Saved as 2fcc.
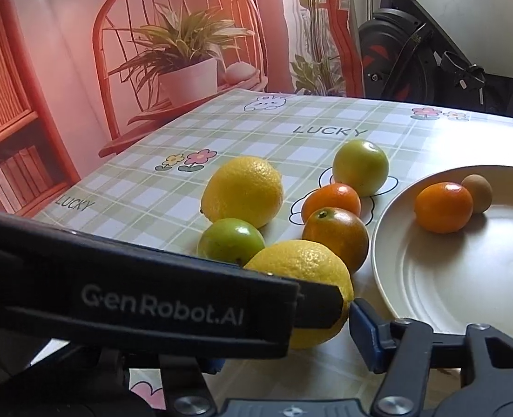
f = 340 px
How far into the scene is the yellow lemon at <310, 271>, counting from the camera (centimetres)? Around 13.8 centimetres
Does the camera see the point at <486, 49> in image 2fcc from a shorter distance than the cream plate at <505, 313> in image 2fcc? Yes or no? No
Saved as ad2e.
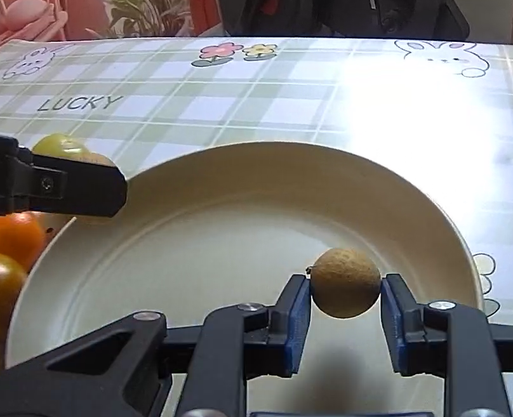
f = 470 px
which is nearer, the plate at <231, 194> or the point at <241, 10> The plate at <231, 194>
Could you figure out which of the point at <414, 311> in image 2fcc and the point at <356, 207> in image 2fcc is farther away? The point at <356, 207> in image 2fcc
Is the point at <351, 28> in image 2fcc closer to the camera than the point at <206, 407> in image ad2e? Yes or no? No
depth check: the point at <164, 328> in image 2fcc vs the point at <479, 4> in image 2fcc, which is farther The point at <479, 4> in image 2fcc
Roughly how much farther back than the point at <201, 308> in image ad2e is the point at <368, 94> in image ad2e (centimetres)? Around 11.3 centimetres
